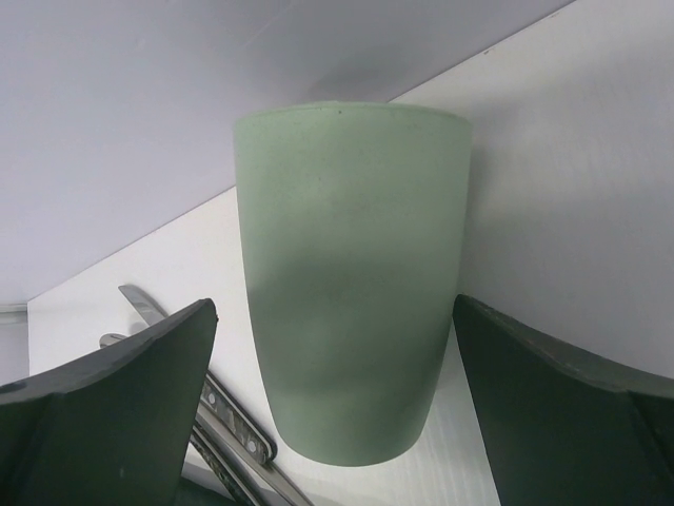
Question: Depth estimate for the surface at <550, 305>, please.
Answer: I'd say 0.132 m.

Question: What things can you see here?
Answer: A pale green cup, some cutlery, a white surface and dark gripper fingers.

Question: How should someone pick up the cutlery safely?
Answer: By the handles, away from any blades.

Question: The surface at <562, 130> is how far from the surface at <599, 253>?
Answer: Roughly 0.041 m.

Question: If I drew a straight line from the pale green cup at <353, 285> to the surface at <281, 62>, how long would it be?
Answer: roughly 0.090 m

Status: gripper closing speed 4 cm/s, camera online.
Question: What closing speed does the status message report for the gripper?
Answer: The gripper's closing speed is reported as 4 cm/s.

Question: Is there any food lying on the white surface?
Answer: No, none is visible.

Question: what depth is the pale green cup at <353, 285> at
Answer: Around 0.108 m.

